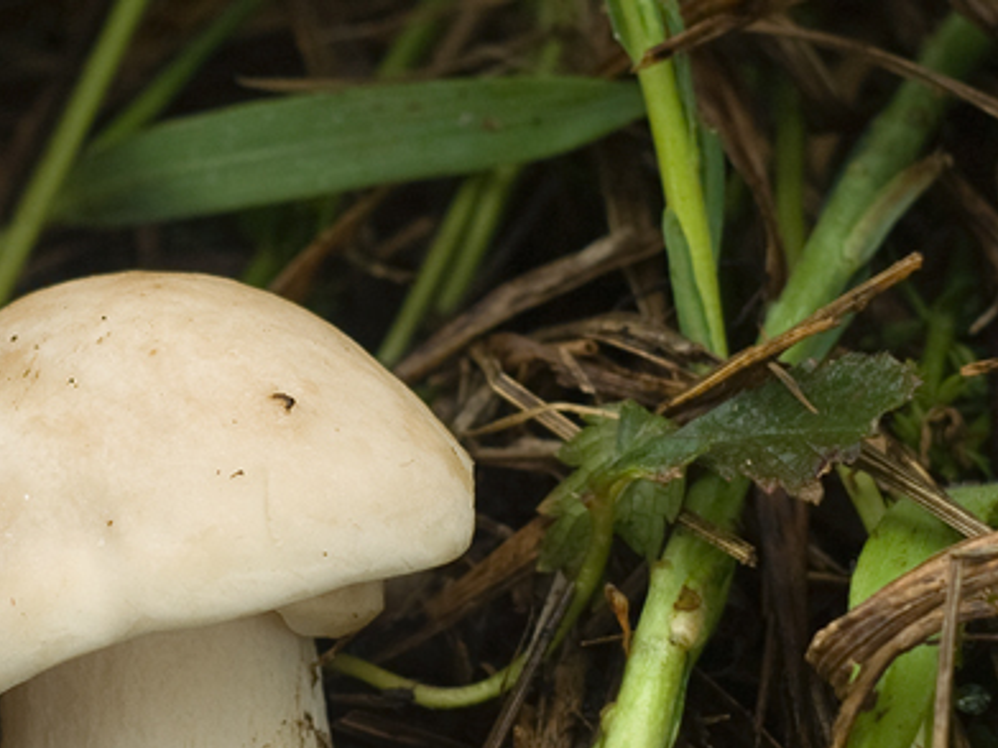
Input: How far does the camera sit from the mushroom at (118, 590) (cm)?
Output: 16.9 cm or so.
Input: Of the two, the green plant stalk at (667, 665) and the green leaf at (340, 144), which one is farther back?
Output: The green leaf, by depth.
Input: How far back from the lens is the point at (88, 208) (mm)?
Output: The camera is 259 mm from the point at (88, 208).
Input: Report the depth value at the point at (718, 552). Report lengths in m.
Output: Maybe 0.195 m.
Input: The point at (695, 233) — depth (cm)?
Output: It's about 20.7 cm away.
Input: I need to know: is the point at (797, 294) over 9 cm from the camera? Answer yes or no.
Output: yes
